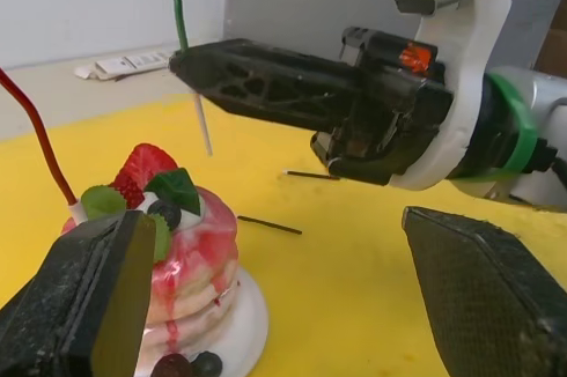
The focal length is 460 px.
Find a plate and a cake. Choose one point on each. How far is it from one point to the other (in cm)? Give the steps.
Plate: at (240, 347), depth ≈ 22.4 cm
Cake: at (193, 275), depth ≈ 19.5 cm
Offset in the image plane ≈ 4.5 cm
Depth offset = 22.4 - 19.5 = 2.9 cm
Total distance = √(offset in the image plane² + depth offset²) = √(4.5² + 2.9²) = 5.4 cm
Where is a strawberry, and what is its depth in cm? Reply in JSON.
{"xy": [147, 160], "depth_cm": 23.2}
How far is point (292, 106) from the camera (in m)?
0.182
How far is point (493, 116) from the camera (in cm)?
17.9
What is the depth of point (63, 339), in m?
0.058
